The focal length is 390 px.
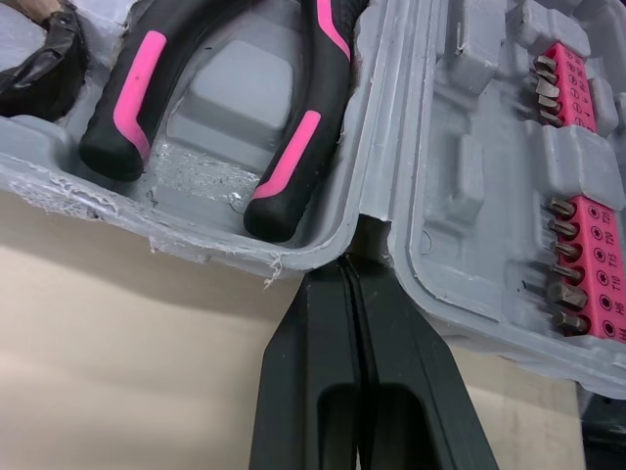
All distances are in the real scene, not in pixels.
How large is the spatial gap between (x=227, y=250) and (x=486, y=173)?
9.8cm

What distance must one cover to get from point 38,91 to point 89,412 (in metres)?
0.066

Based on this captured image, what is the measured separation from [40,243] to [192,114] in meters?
0.046

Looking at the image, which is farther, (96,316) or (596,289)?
(596,289)

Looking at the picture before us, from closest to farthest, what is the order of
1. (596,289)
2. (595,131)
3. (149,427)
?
(149,427) → (596,289) → (595,131)

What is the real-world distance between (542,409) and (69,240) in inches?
5.89

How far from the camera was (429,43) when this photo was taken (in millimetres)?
113

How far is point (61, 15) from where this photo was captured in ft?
0.265

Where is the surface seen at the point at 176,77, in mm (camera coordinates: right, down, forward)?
(-32, -38, 91)

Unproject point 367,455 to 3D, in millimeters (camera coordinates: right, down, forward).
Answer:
(10, 37, 64)

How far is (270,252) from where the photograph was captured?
73mm

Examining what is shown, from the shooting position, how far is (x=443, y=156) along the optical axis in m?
0.122

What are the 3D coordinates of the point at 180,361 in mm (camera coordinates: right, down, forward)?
(-30, 29, 88)

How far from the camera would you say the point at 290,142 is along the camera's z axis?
0.087 meters

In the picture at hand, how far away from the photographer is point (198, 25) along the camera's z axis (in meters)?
0.093

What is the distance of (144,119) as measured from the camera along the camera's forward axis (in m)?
0.078

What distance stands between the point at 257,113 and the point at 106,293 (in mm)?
57

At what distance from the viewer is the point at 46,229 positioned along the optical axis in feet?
0.287

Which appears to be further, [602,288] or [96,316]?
[602,288]

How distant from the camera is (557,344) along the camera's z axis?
0.095 m

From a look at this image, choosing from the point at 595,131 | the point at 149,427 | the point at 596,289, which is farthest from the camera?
the point at 595,131

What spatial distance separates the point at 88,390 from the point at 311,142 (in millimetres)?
72

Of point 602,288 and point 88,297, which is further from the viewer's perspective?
point 602,288
